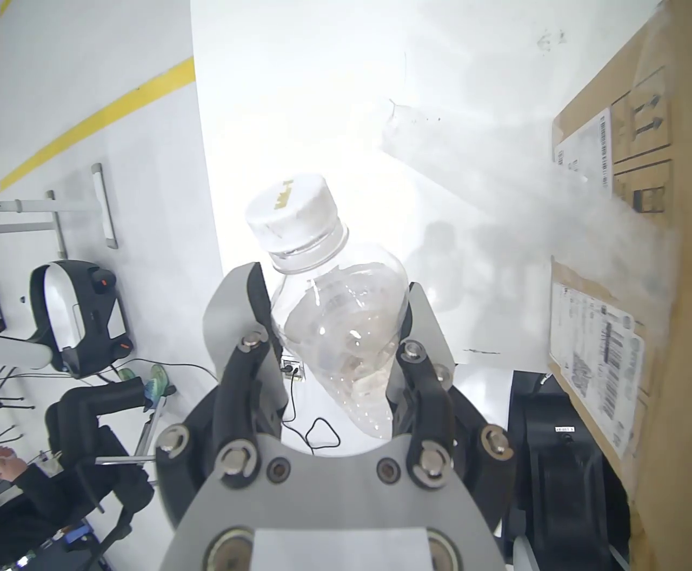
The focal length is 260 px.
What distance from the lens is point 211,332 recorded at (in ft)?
0.327

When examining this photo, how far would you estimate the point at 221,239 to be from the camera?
357 millimetres

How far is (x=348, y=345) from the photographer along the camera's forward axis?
10.5 centimetres

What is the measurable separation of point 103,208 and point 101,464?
4.161ft

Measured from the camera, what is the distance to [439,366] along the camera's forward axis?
0.295ft

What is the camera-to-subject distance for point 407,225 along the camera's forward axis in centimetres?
26.5

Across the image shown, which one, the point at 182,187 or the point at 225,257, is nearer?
the point at 225,257

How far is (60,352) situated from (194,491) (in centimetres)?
208.8

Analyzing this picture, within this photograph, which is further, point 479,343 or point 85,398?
point 85,398

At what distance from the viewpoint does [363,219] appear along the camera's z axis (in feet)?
0.909

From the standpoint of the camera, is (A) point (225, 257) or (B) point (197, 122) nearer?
(A) point (225, 257)

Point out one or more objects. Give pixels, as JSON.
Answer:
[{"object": "clear plastic bottle", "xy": [335, 303]}]

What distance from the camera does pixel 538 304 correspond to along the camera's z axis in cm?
23.6

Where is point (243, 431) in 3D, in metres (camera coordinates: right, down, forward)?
(-0.025, 0.038, 0.067)

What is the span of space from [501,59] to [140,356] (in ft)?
6.835

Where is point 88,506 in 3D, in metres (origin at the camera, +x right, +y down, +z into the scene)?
(-1.129, 0.989, 1.031)

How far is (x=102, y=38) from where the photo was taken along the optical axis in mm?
1111

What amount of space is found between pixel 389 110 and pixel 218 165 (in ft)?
0.720
